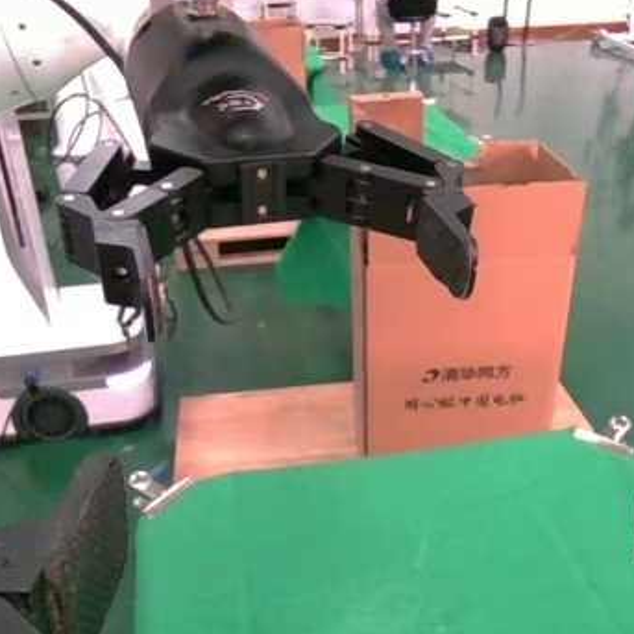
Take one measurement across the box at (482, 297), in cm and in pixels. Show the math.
Real size ≈ 41.3 cm
Edge pixels: (353, 297), (570, 297)
Size in the image = 570 − 353 = 217 px
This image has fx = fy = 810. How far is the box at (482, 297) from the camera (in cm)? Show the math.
Depth = focal length × real size / size in the image = 810 × 41.3 / 217 = 154.2 cm
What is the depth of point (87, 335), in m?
2.157
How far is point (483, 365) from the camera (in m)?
1.615
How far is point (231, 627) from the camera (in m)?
0.758
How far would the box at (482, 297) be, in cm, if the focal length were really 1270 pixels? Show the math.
Depth = focal length × real size / size in the image = 1270 × 41.3 / 217 = 241.7 cm
